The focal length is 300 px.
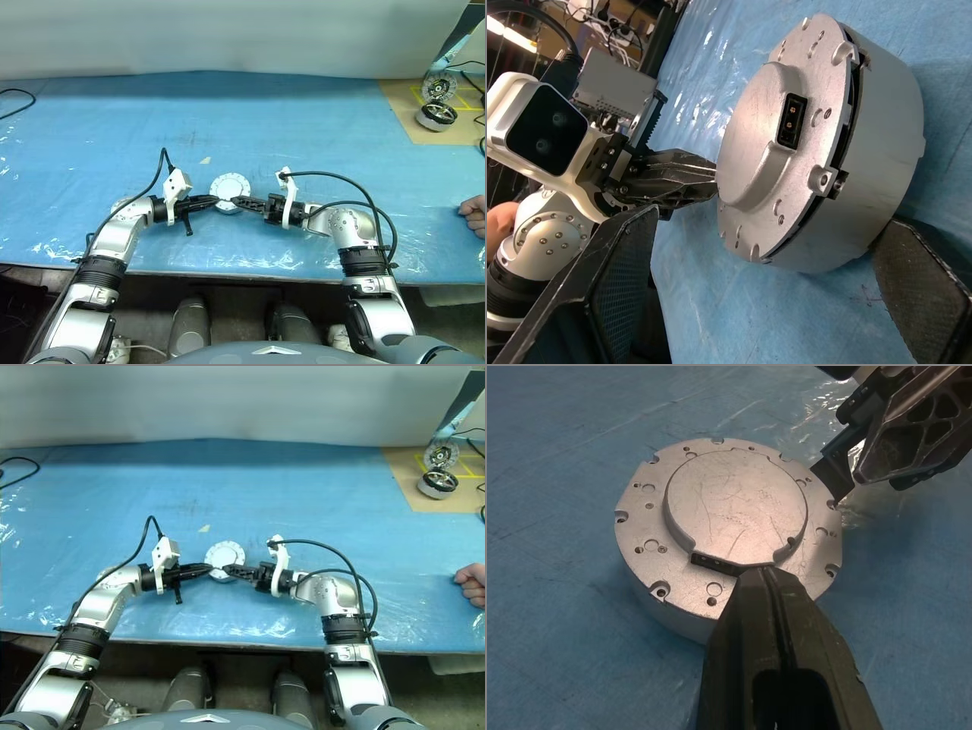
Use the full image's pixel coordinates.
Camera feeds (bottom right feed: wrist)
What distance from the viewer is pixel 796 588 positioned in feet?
0.254

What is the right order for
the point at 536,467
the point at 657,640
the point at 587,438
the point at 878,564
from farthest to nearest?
the point at 587,438
the point at 536,467
the point at 878,564
the point at 657,640

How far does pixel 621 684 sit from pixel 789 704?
0.253 feet

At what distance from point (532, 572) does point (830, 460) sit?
0.549 ft

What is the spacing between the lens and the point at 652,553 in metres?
0.107

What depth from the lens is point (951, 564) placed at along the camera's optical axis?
0.556 feet

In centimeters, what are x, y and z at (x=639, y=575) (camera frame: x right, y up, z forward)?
(-3.0, -0.9, 10.1)

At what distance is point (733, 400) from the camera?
292mm

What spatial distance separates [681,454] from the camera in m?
0.139

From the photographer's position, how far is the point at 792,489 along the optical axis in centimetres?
12.6

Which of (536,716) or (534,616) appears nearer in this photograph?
(536,716)

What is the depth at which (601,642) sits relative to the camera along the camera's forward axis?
123mm

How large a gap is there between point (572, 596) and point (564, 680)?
3.8 cm

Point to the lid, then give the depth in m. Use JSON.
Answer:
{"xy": [729, 510], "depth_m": 0.114}

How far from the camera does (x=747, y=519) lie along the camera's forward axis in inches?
4.43

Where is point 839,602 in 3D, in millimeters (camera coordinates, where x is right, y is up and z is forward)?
(54, -25, 144)

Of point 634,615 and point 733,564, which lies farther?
point 634,615

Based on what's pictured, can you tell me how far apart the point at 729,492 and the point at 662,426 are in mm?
161
